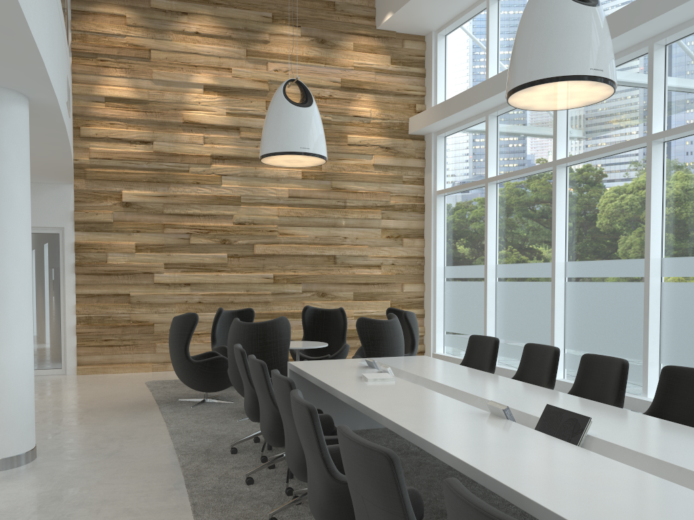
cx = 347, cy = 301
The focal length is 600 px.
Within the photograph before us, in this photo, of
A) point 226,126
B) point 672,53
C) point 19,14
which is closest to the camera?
point 19,14

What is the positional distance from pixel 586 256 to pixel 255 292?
5.46m

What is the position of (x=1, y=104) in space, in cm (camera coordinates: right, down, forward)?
(-277, -158, 481)

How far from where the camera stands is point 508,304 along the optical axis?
9.57m

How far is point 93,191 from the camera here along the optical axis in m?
9.78

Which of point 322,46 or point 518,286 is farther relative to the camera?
point 322,46

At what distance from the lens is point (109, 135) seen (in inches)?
385

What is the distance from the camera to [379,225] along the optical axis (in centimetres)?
1120

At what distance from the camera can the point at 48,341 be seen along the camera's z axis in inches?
385

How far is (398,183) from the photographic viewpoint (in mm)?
11254

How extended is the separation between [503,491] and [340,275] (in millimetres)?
8712

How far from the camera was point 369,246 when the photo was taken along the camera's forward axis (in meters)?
11.2

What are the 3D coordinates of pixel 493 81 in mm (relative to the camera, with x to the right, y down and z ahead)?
(2179, -3286, 8968)

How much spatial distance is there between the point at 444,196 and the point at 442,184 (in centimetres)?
23

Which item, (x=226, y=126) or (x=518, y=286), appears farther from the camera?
(x=226, y=126)

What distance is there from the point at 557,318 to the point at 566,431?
5.47 m

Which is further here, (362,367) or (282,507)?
(362,367)

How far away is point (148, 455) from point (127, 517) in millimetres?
1430

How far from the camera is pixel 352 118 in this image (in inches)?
432

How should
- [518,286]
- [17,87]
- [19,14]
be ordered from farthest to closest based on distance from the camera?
[518,286] → [17,87] → [19,14]

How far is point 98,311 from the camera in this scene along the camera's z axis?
9.84m

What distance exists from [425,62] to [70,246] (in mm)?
7158

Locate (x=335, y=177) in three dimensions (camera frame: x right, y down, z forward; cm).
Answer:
(-20, -225, 1089)
